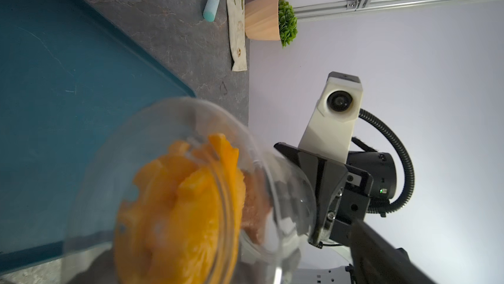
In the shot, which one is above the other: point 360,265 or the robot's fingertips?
the robot's fingertips
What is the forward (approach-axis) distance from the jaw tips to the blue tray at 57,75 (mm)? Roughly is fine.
114
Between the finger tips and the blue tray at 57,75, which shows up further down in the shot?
the finger tips
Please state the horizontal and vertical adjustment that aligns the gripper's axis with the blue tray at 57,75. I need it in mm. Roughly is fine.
left 171, then up 41
